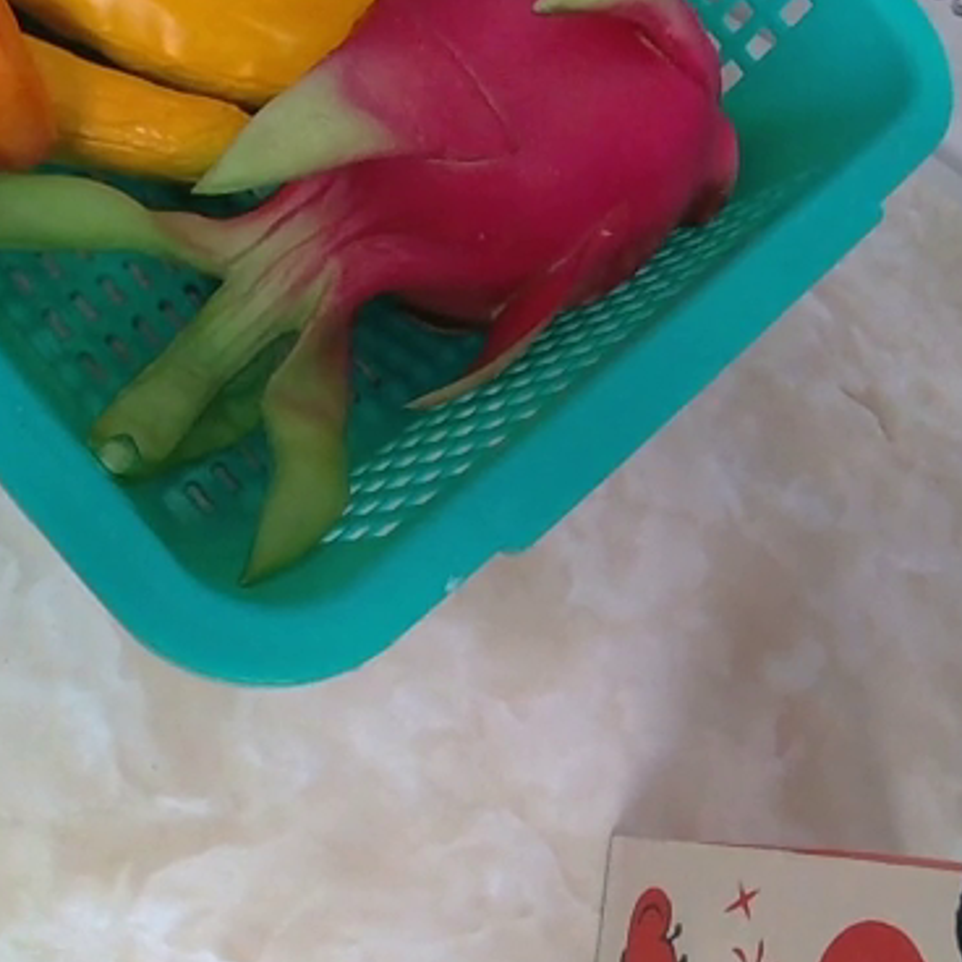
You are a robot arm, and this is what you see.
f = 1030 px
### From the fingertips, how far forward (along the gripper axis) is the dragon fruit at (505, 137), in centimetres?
17.3

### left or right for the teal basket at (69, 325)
left

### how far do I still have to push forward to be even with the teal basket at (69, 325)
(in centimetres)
20.1

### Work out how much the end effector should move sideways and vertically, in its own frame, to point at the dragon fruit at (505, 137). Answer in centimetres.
1.0 right; 4.3 up

